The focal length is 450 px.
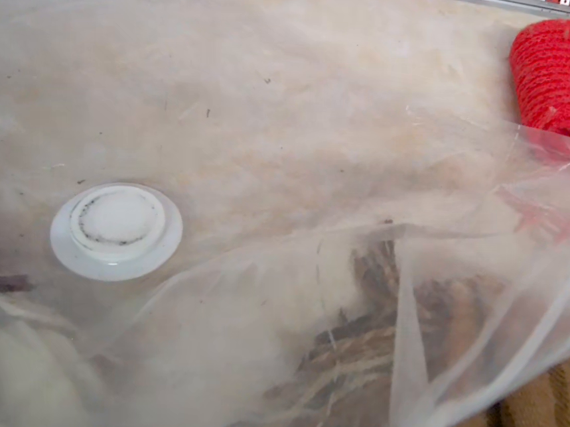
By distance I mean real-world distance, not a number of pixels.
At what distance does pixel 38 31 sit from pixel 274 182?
7.14 inches

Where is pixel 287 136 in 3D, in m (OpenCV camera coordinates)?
(0.005, -0.048, 0.300)

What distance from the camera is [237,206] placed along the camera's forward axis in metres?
0.272

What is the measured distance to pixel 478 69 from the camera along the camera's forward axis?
34.9 cm

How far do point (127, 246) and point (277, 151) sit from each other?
0.323 ft

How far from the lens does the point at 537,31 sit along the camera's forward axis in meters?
0.309

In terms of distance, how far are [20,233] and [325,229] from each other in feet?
0.493

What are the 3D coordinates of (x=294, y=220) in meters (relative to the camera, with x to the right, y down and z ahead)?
(0.009, 0.004, 0.269)

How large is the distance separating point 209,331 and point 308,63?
0.641 ft

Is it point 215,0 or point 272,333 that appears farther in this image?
point 215,0

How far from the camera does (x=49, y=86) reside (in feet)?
1.008

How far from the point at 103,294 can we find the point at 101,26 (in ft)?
0.604

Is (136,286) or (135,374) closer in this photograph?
(135,374)

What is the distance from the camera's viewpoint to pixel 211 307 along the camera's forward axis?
242 millimetres

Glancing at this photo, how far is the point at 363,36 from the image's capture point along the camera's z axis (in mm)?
356

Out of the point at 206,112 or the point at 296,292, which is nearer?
the point at 296,292

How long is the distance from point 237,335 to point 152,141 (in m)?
0.124

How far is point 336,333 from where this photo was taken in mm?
235

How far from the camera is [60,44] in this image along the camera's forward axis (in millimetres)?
325

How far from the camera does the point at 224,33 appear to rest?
1.127ft

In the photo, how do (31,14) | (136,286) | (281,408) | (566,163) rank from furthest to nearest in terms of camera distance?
1. (31,14)
2. (566,163)
3. (136,286)
4. (281,408)

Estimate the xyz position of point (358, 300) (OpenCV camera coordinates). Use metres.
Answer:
(0.042, 0.045, 0.244)

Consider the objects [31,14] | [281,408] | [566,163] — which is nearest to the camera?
[281,408]
